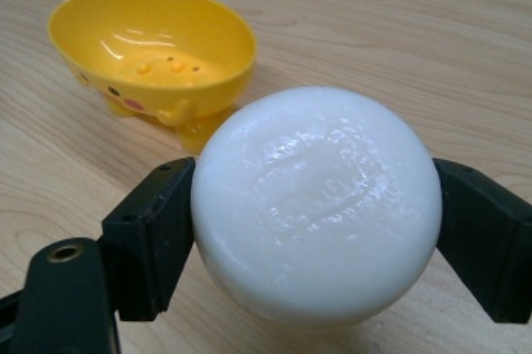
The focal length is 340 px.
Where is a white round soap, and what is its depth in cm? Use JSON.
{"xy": [317, 191], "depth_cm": 7.8}
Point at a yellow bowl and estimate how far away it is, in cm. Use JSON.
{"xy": [157, 45], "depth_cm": 21.2}
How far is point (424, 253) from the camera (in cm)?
7.7
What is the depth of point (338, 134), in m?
0.083
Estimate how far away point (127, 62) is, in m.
0.206
